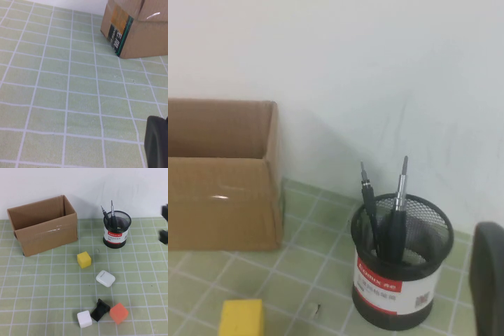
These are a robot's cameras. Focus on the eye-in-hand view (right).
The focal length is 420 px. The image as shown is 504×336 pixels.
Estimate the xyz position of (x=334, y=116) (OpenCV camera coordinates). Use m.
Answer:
(-0.001, -0.071, 0.578)

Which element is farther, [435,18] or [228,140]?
[228,140]

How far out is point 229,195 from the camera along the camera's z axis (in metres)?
0.509

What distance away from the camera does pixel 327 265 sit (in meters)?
0.556

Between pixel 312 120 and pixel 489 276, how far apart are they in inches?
20.54

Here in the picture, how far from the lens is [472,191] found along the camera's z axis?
0.569m

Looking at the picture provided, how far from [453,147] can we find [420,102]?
7.5 cm

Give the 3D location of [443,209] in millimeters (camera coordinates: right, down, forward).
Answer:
(155, 60, 602)

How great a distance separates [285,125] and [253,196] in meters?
0.149

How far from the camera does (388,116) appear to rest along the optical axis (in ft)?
1.812

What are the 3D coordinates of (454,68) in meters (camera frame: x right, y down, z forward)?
(0.137, -0.115, 0.486)

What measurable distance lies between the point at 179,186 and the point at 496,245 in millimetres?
459

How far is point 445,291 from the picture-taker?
524 mm

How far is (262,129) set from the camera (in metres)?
0.610

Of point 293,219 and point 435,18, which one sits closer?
point 435,18

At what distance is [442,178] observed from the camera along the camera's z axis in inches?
22.66

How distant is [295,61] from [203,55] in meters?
0.139

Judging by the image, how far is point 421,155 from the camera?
568 mm

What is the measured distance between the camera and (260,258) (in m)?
0.562

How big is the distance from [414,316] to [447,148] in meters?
0.216
